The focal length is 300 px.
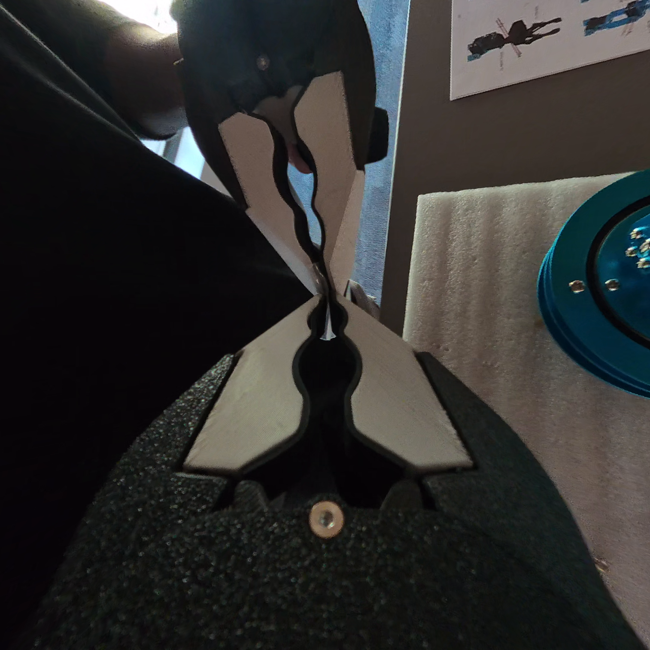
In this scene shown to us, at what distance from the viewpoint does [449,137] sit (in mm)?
291

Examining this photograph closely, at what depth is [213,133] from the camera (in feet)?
0.480

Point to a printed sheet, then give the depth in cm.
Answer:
[554, 26], 27.6 cm

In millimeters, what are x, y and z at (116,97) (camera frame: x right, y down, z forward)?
(-174, -190, 256)

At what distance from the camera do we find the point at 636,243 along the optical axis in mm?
139

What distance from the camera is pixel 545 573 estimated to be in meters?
0.047

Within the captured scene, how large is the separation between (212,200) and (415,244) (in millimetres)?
173

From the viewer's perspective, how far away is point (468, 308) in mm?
240

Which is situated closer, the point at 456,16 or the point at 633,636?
the point at 633,636

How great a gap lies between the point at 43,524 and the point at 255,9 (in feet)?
0.753

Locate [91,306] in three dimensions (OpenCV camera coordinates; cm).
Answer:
(-11.4, -0.9, 15.0)

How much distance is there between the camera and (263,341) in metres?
0.101

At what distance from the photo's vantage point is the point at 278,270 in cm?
26.4

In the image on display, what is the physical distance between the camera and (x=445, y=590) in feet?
0.141

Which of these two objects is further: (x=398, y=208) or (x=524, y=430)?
(x=398, y=208)

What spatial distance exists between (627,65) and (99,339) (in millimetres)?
431

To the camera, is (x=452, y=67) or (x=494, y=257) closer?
(x=494, y=257)

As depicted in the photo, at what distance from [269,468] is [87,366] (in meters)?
0.127
